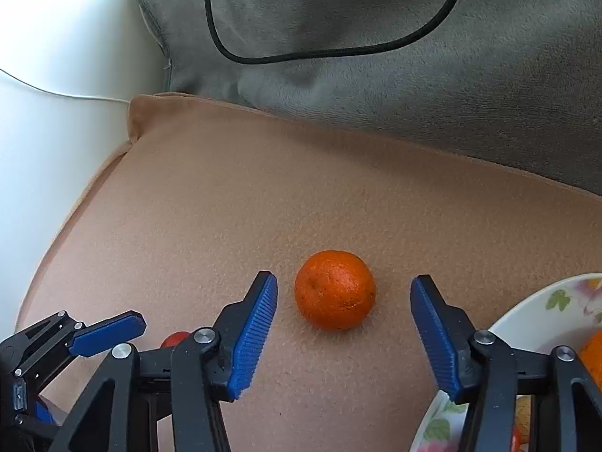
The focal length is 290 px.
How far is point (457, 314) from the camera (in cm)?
8.6
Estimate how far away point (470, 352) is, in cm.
7.0
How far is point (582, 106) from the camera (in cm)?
9.6
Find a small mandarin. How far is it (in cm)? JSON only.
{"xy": [336, 289], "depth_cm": 12.7}
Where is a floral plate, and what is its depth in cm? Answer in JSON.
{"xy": [577, 300], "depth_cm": 10.0}
